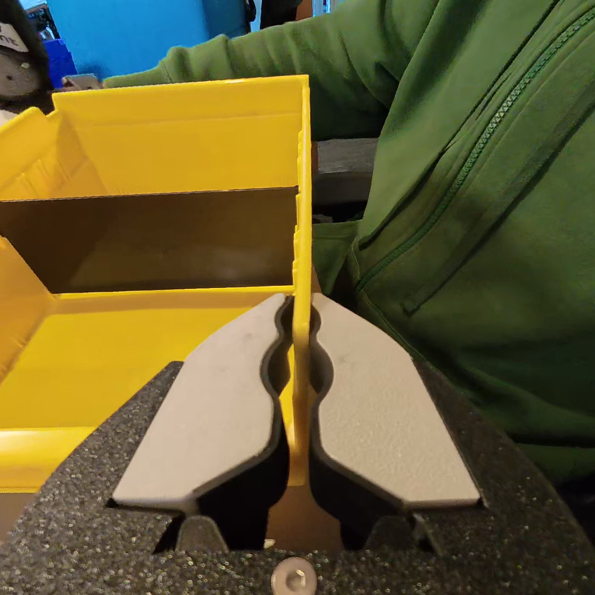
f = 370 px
> depth of the spot at (277, 368)
I need it in centimetres.
10.1 centimetres
> which one is more distant the spot at (117, 166) or the spot at (130, 435)
The spot at (117, 166)
> How far off is the spot at (117, 166) from the spot at (92, 135) (centimetres)?
2.9 centimetres
